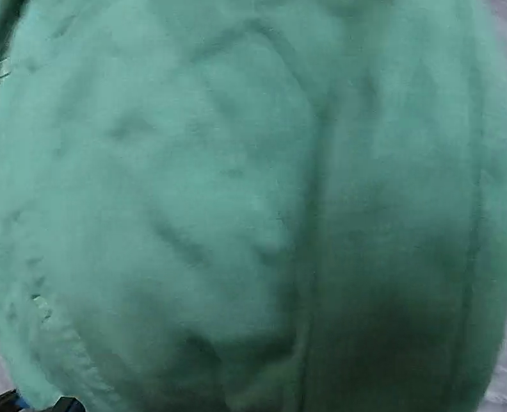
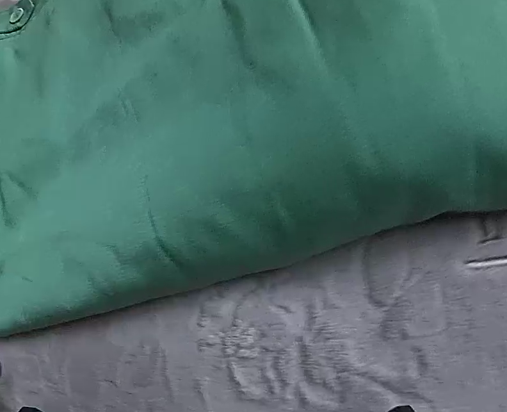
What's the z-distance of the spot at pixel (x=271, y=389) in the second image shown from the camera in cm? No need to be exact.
Seen from the camera, the spot at pixel (x=271, y=389) in the second image shown lies at a depth of 15 centimeters.
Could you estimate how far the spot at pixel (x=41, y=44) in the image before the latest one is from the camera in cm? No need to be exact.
The spot at pixel (x=41, y=44) in the image before the latest one is at a depth of 23 centimeters.
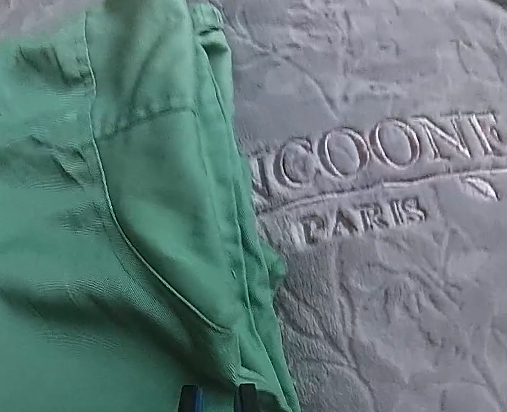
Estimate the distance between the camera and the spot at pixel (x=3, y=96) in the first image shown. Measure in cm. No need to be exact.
From where the picture was taken, the spot at pixel (x=3, y=96) in the first image shown is about 28 centimeters away.
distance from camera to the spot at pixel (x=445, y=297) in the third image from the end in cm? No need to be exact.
From where the picture was taken, the spot at pixel (x=445, y=297) in the third image from the end is about 7 centimeters away.
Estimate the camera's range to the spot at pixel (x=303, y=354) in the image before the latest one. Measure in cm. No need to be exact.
The camera sees the spot at pixel (x=303, y=354) in the image before the latest one at a depth of 14 centimeters.
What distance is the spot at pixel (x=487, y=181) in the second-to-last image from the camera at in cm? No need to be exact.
Relative to the camera, the spot at pixel (x=487, y=181) in the second-to-last image sits at a depth of 11 centimeters.
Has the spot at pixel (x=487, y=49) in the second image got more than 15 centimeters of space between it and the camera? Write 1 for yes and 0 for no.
0
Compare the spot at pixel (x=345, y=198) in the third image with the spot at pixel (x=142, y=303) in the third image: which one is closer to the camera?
Comparing how far the spot at pixel (x=345, y=198) in the third image and the spot at pixel (x=142, y=303) in the third image are from the camera, the nearer is the spot at pixel (x=142, y=303) in the third image.
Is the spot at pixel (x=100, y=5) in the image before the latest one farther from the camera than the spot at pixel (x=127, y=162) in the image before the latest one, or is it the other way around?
Measured from the camera, the farther of the spot at pixel (x=100, y=5) in the image before the latest one and the spot at pixel (x=127, y=162) in the image before the latest one is the spot at pixel (x=100, y=5) in the image before the latest one.
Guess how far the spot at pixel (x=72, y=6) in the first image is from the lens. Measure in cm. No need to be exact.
The estimated depth of the spot at pixel (x=72, y=6) in the first image from the camera is 20 centimeters.
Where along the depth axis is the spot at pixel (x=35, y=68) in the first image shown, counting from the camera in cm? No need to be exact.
Judging by eye, the spot at pixel (x=35, y=68) in the first image shown is 23 centimeters from the camera.
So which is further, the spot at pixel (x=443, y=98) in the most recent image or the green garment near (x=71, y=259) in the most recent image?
Comparing how far the spot at pixel (x=443, y=98) in the most recent image and the green garment near (x=71, y=259) in the most recent image are from the camera, the farther is the spot at pixel (x=443, y=98) in the most recent image.
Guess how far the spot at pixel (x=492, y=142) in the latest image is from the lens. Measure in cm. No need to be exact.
The picture puts the spot at pixel (x=492, y=142) in the latest image at a depth of 19 centimeters.
